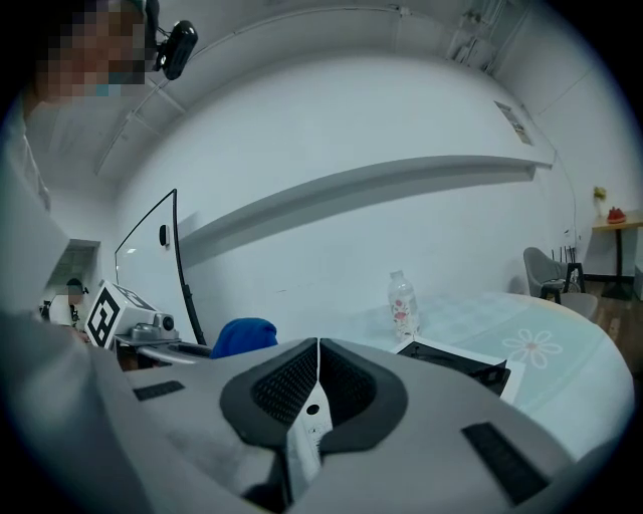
Could you estimate how far the surface at (332,347) is from the camera?

approx. 9.3 centimetres

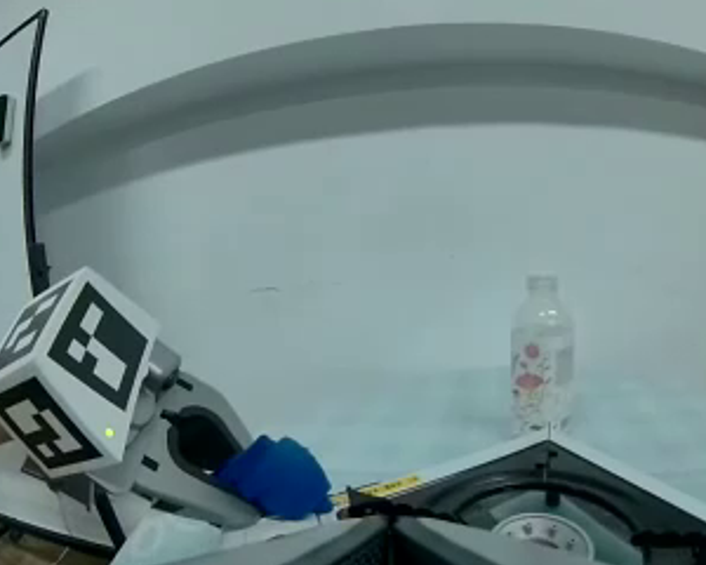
Could you estimate how far the surface at (243,71) is from the camera?

approx. 74.7 centimetres

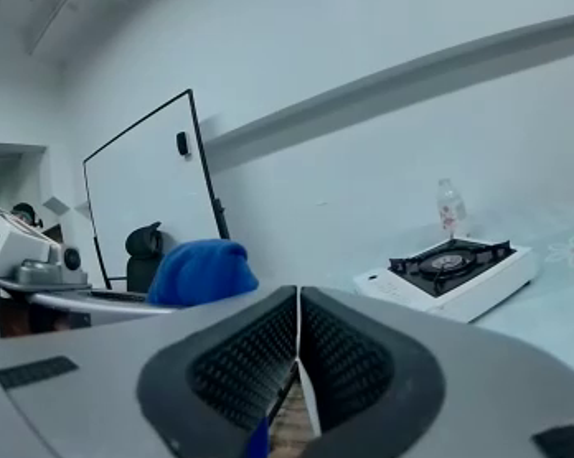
Could you estimate how far the stove at (447,275) is from the camera?

approx. 45.3 centimetres

